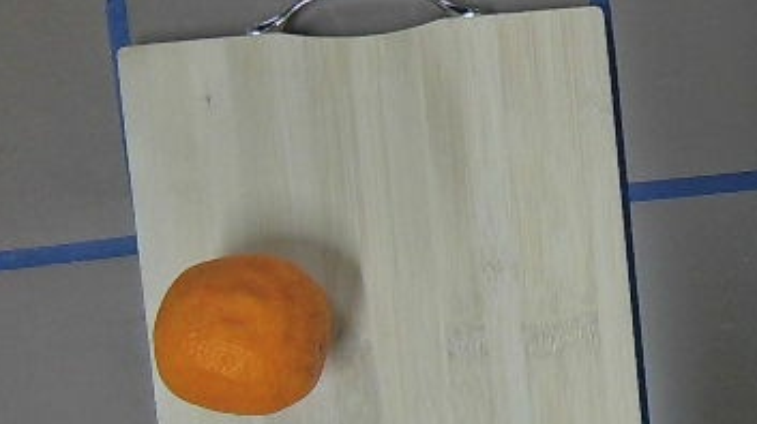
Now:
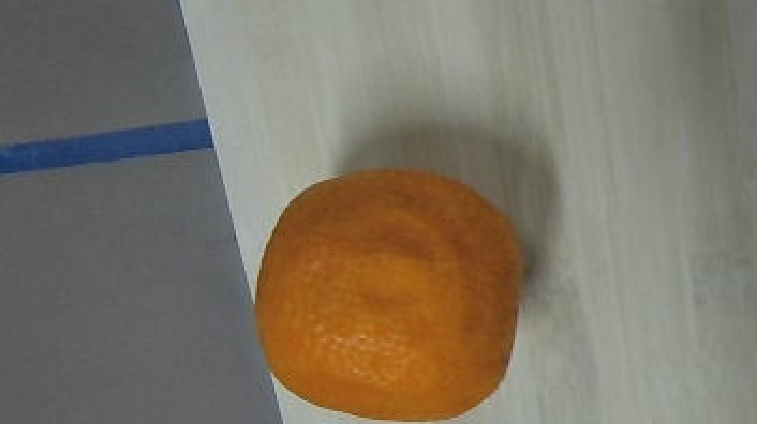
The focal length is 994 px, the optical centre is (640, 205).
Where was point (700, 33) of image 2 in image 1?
[453, 180]
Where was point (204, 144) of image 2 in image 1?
[132, 252]
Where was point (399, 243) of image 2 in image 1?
[247, 288]
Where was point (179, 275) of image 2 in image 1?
[99, 341]
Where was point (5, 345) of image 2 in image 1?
out of view
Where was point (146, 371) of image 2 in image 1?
[65, 413]
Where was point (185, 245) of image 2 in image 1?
[107, 319]
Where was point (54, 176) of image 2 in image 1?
[23, 270]
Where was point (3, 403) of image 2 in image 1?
out of view
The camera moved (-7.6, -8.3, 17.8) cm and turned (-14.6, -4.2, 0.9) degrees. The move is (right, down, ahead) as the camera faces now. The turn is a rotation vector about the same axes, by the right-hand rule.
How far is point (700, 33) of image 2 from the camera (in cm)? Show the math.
Match in image 1: (453, 180)
Lens distortion: small
Without the rotation = (453, 180) rotated by (14.6, 4.2, -0.9) degrees = (520, -77)
Parallax in x = 520 - 700 = -180 px
Pixels from centre = 520 - 640 = -120 px
Depth = (focal length * move right - pixels from centre * move ahead) / parallax = (994 * (-7.6) - (-120) * 17.8) / (-180) = (-7554.4 - (-2136)) / (-180) = -5418.4 / (-180) = 30.1 cm
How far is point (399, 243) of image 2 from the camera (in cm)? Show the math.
Match in image 1: (247, 288)
Lens distortion: small
Without the rotation = (247, 288) rotated by (14.6, 4.2, -0.9) degrees = (325, 39)
Parallax in y = 39 - 243 = -204 px
Pixels from centre = 39 - 205 = -166 px
Depth = (focal length * move down - pixels from centre * move ahead) / parallax = (994 * (-8.3) - (-166) * 17.8) / (-204) = (-8250.2 - (-2954.8)) / (-204) = -5295.4 / (-204) = 26.0 cm
